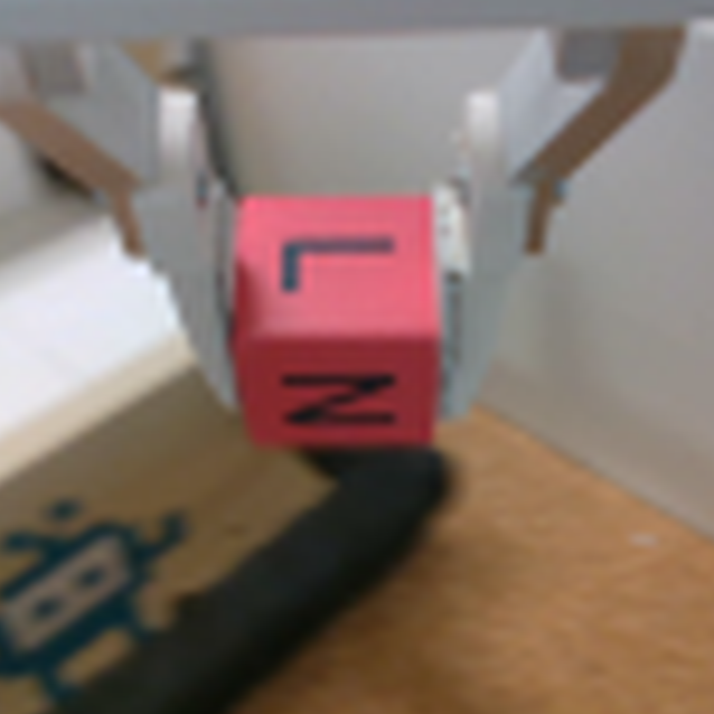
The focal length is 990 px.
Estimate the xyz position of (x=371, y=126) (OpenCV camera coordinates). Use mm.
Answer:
(7, -113, 487)

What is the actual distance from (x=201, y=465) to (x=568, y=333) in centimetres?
20.8

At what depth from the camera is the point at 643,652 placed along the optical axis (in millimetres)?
437

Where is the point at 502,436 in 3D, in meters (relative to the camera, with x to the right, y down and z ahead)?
(0.081, 0.044, 0.545)

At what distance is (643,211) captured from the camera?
40.2 centimetres

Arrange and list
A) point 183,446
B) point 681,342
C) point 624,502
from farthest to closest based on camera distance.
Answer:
point 624,502 > point 681,342 > point 183,446

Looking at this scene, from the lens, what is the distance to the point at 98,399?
1.027 feet

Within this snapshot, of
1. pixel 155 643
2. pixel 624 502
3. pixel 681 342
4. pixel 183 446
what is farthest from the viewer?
pixel 624 502

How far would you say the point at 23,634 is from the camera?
1.050 feet

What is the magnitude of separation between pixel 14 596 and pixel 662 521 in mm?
317

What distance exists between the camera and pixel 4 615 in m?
0.311

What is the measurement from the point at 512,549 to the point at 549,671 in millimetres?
68

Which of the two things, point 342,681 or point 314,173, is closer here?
point 342,681

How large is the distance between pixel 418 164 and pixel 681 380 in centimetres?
15.9

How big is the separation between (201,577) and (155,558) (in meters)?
0.028

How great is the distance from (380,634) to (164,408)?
0.186 m

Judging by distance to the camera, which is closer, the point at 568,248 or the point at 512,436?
the point at 568,248

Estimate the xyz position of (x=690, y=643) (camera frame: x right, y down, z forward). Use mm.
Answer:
(148, 128, 440)

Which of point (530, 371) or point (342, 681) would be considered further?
point (530, 371)

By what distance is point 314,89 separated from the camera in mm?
503

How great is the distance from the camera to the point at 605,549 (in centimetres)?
48.1

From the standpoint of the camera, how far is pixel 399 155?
0.481m

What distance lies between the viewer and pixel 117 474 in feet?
1.050
